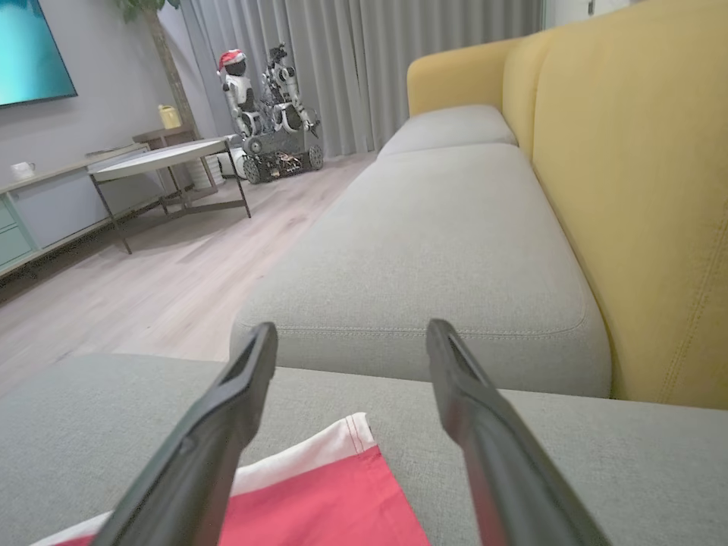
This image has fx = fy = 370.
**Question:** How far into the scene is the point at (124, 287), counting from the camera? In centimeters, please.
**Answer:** 165.5 cm

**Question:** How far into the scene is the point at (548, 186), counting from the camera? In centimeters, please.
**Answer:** 95.8 cm

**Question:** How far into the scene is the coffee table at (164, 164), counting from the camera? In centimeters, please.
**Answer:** 192.6 cm

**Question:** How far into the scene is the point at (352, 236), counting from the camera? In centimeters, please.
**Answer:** 74.8 cm

